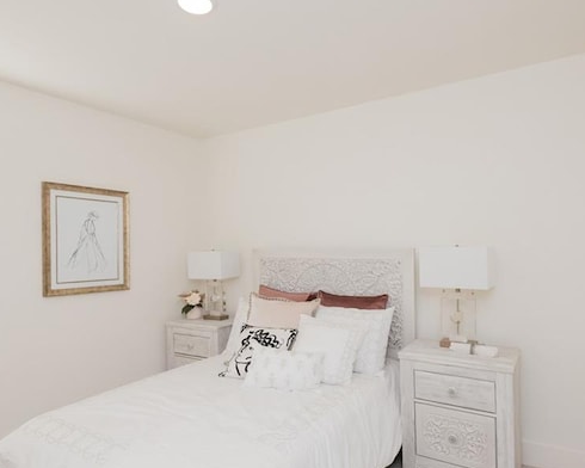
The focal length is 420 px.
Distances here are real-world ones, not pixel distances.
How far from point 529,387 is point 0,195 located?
3704 mm

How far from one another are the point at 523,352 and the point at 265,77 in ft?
8.09

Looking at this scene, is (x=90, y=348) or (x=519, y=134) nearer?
(x=519, y=134)

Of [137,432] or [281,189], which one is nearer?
[137,432]

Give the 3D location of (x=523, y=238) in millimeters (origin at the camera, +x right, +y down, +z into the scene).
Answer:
(1494, 28, 2646)

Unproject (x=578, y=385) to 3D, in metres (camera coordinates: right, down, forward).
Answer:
(1.74, 0.92, 2.43)

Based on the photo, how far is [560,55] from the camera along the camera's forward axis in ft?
8.24

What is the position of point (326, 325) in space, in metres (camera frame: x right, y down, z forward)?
(0.22, 0.59, 2.68)

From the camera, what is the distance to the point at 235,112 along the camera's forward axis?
3.57 m

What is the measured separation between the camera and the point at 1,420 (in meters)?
2.87

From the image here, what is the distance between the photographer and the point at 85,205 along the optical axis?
3.41 meters

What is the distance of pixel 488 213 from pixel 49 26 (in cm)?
275

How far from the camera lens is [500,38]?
2.32 metres

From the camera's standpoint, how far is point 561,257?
8.25 feet

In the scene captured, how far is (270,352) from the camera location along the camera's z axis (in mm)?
2494

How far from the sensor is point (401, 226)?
10.3 ft

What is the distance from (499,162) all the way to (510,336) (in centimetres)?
114

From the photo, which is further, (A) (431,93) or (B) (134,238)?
(B) (134,238)

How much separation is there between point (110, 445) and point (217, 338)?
74.4 inches

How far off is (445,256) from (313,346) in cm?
99

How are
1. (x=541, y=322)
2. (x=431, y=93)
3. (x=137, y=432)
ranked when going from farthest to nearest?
(x=431, y=93) → (x=541, y=322) → (x=137, y=432)

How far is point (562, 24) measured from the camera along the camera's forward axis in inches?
85.6

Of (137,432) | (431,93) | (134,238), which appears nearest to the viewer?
(137,432)
